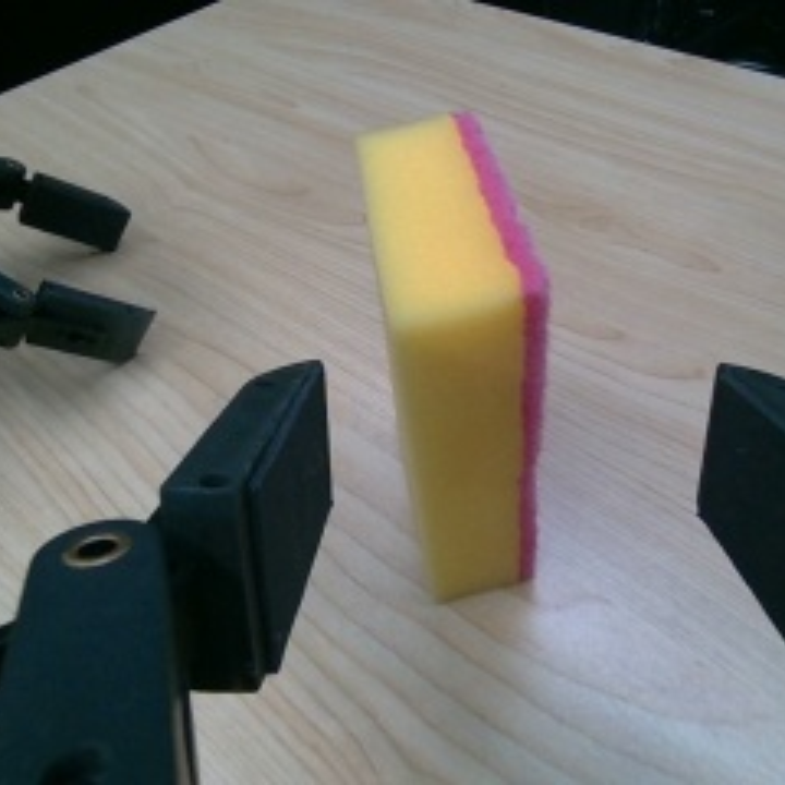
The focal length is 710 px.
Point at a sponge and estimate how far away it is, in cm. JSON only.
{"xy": [456, 351], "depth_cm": 13.0}
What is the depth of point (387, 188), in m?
0.149
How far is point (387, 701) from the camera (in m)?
0.185
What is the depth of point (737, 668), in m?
0.185
